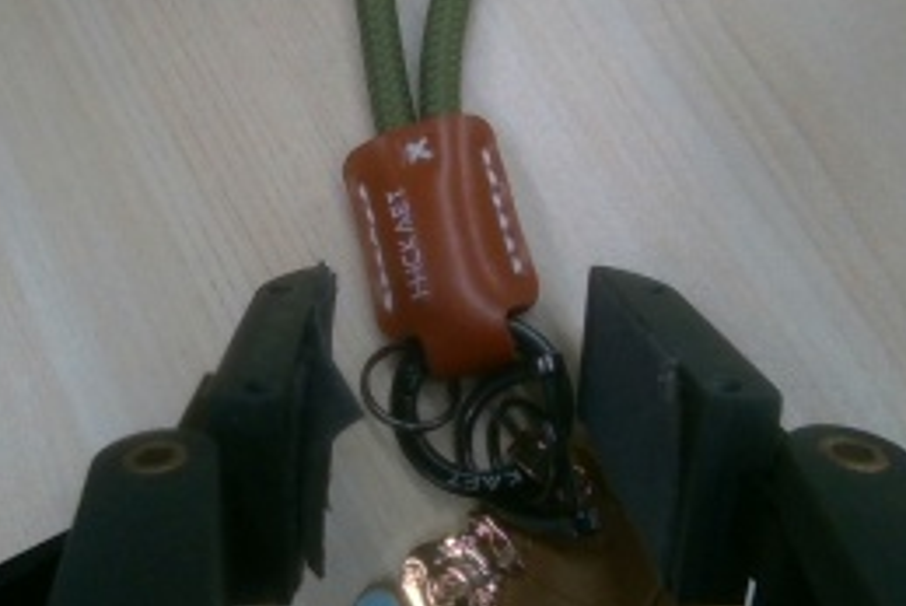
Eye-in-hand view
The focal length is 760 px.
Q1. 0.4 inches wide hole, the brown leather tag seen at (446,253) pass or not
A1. no

